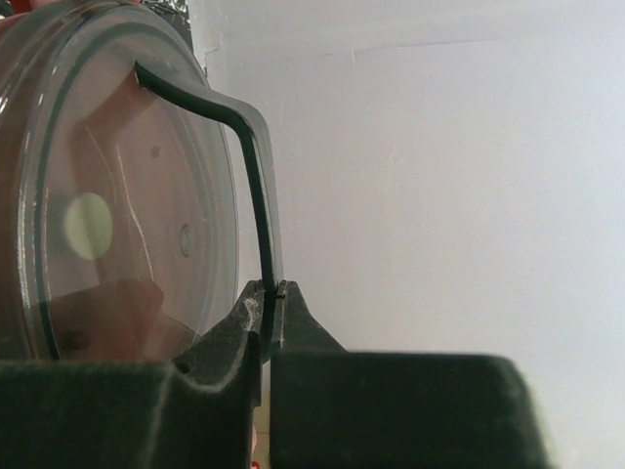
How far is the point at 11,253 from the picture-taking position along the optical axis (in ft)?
0.282

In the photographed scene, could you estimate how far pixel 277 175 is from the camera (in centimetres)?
67.8

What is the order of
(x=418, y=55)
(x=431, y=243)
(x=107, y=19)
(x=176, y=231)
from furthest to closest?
(x=431, y=243) > (x=418, y=55) > (x=176, y=231) > (x=107, y=19)

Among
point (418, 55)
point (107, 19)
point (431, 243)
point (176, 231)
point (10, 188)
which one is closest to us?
point (10, 188)

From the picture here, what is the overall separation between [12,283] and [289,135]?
60.0 centimetres

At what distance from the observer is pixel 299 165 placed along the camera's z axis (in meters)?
0.671

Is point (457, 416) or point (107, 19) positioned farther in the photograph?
point (107, 19)

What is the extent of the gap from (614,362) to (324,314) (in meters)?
0.454

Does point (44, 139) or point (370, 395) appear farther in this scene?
point (44, 139)

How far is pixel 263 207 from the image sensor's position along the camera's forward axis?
12.6 cm

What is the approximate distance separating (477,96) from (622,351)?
44.8cm

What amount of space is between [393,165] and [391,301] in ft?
0.716

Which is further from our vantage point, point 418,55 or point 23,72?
point 418,55

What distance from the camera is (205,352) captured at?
0.265 feet

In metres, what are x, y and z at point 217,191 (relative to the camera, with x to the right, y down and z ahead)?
(-0.041, -0.018, 0.180)

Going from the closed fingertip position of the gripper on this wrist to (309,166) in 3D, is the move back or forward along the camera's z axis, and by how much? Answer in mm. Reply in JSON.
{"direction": "forward", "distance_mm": 520}

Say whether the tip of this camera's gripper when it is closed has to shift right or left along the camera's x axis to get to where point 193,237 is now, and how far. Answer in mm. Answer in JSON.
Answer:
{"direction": "left", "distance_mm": 33}

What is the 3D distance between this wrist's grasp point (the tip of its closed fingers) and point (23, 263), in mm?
78

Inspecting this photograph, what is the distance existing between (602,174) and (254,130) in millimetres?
654

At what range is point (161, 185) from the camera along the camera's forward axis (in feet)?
0.472

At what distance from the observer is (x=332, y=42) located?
24.64 inches

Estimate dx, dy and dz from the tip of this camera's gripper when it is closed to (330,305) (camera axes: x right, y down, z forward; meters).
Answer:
(0.044, 0.100, 0.564)

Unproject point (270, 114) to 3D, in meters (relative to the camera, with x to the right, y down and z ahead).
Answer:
(-0.067, -0.186, 0.660)

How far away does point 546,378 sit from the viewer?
2.255ft

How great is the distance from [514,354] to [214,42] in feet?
2.234

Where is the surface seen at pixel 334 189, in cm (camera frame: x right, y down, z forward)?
(3.4, -7.1, 67.1)

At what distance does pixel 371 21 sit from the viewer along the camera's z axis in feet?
2.010
